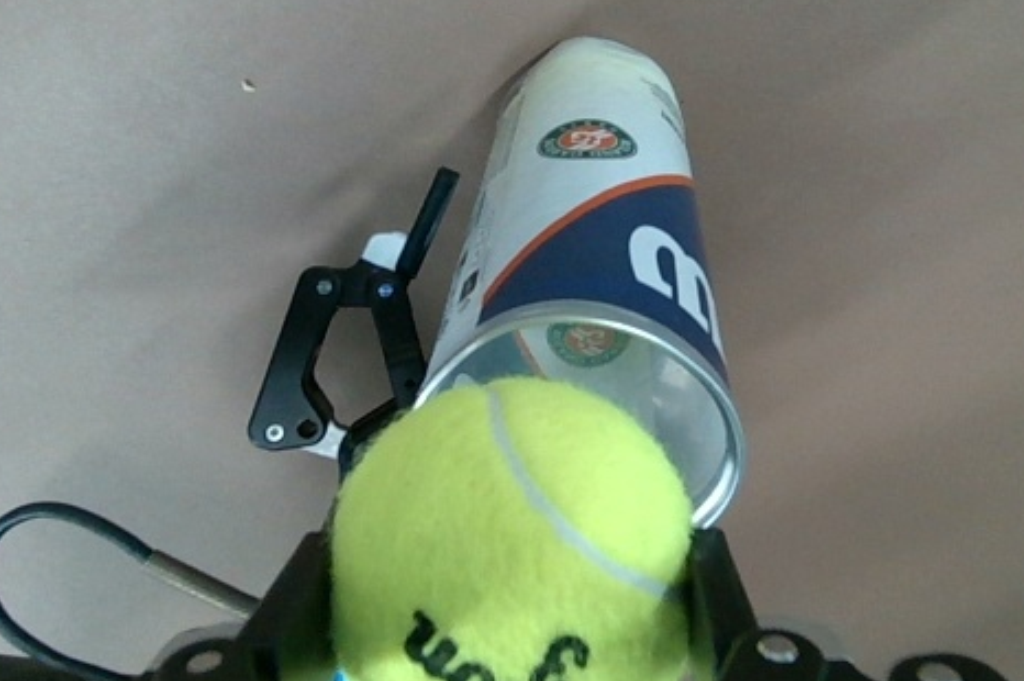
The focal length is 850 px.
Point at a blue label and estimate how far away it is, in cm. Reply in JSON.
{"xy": [625, 251], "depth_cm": 19.0}
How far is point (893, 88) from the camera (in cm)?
35.9
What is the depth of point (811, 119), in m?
0.37
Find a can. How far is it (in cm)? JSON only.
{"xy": [581, 284], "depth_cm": 17.8}
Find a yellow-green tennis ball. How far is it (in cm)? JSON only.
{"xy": [513, 523], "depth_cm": 12.2}
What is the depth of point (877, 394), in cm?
45.2
